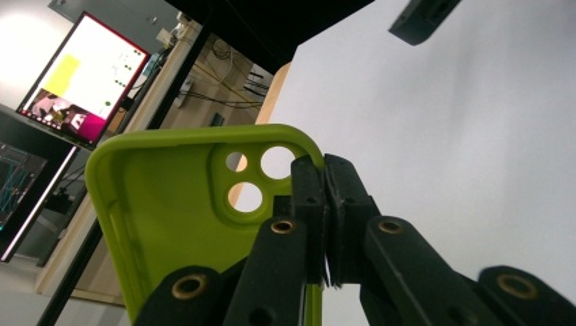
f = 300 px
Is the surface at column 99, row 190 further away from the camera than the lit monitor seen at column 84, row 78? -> no
